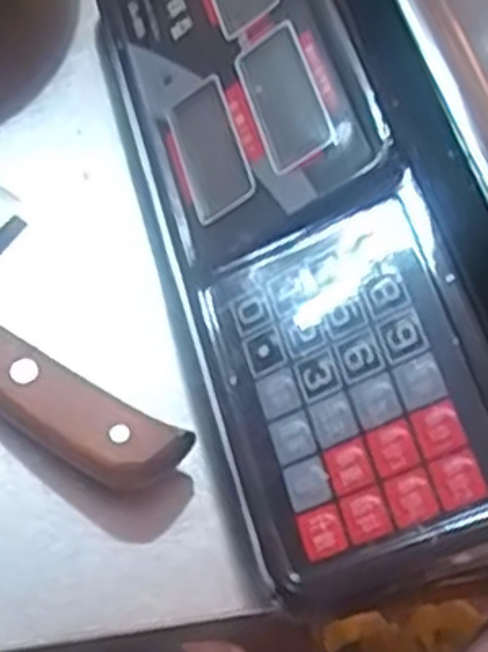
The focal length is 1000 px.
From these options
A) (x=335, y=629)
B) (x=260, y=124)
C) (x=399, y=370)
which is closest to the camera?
(x=399, y=370)

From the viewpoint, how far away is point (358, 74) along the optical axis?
1.224 feet

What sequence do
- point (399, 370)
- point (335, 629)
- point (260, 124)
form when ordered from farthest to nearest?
point (335, 629) > point (260, 124) > point (399, 370)

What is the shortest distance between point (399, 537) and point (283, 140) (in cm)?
15.2

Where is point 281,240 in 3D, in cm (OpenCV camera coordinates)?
(1.3, -3.0, 37.1)

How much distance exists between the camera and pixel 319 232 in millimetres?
365

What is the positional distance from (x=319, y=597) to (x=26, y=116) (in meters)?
0.265

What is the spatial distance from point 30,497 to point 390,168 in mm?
176

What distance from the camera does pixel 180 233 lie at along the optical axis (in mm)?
388

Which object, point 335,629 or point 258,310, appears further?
point 335,629

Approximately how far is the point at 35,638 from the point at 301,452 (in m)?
0.115

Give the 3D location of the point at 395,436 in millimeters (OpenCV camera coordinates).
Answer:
(49, 36, 331)

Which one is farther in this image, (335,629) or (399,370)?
(335,629)

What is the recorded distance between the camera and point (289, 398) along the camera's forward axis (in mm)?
352

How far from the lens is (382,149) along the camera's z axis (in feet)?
1.180

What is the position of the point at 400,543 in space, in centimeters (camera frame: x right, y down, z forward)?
(4.8, 6.8, 31.3)

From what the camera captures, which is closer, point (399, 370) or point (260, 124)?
point (399, 370)

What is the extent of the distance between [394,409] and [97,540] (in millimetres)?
119

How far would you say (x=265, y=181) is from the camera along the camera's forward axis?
0.380m

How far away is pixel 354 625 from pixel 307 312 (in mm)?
231

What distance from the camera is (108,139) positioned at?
1.478ft

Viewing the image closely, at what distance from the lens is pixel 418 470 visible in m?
0.324

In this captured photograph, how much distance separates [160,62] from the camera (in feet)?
1.402
